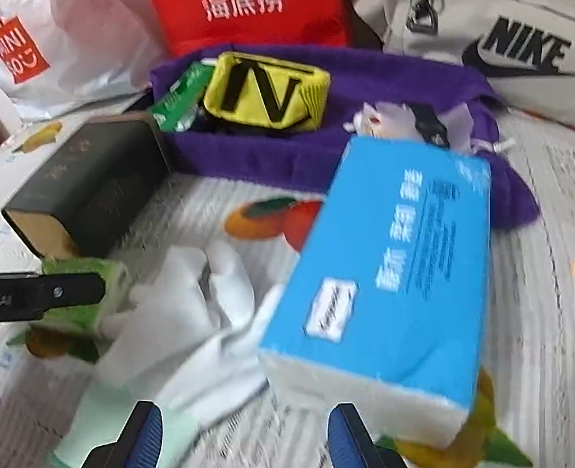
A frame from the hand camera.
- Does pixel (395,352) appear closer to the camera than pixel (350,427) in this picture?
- No
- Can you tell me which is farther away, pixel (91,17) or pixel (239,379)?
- Pixel (91,17)
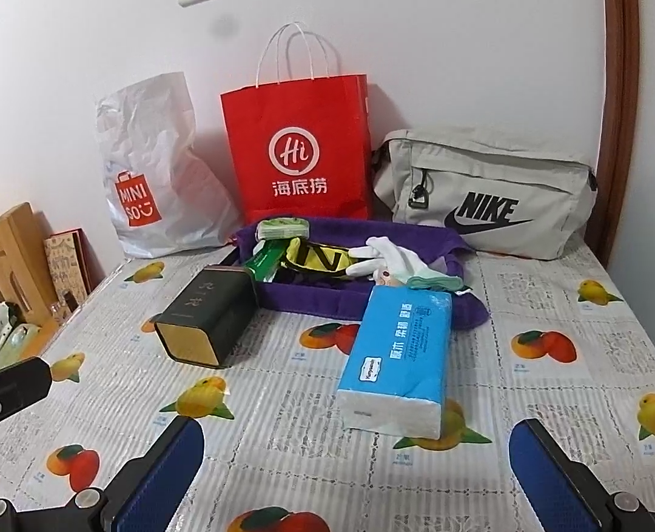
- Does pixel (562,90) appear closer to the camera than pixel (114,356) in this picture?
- No
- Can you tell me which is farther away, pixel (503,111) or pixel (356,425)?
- Pixel (503,111)
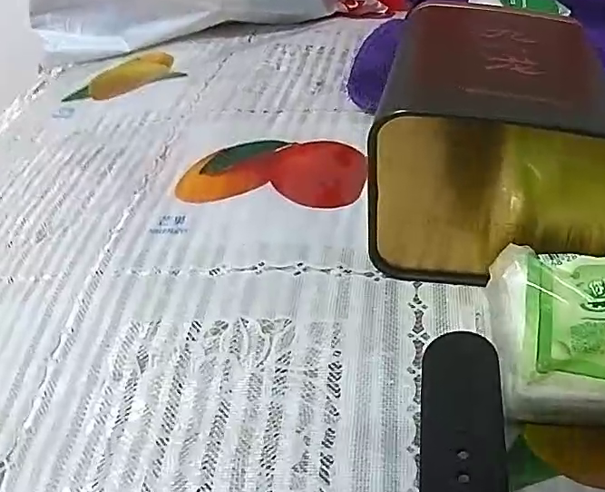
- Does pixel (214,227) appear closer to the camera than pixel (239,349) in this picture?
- No
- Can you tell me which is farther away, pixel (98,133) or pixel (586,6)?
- Pixel (586,6)
